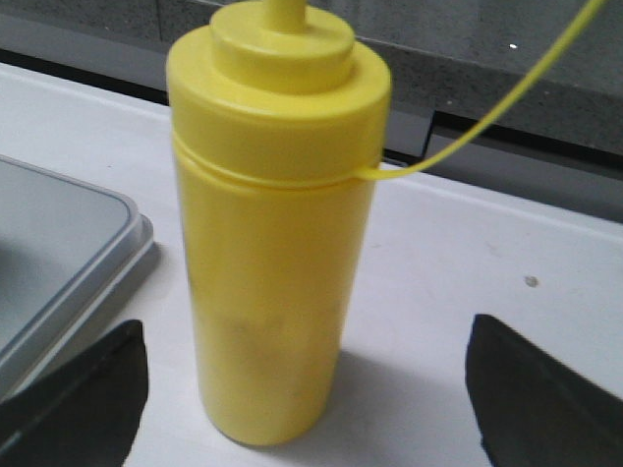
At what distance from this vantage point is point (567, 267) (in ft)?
1.074

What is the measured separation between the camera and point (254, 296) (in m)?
0.148

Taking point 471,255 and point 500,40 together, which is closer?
point 471,255

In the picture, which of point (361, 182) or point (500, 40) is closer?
point (361, 182)

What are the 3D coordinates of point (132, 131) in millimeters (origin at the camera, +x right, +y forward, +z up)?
(-146, 393, 83)

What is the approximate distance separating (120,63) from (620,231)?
1.402 ft

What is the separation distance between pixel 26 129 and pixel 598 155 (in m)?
0.440

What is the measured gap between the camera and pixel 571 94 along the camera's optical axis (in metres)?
0.318

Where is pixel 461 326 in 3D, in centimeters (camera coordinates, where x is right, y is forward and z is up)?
(8.6, 28.0, -5.3)

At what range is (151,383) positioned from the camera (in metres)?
0.232

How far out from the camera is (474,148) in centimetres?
38.1

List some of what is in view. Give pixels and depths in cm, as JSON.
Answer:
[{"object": "bottle", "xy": [276, 223], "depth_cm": 12.8}]

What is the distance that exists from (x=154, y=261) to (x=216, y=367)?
12.6cm

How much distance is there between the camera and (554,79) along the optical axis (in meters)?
0.319

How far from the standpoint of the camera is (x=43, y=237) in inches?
9.71

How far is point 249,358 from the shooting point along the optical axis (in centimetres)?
17.1

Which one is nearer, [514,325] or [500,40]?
[514,325]

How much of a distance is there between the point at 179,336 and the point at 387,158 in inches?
9.27
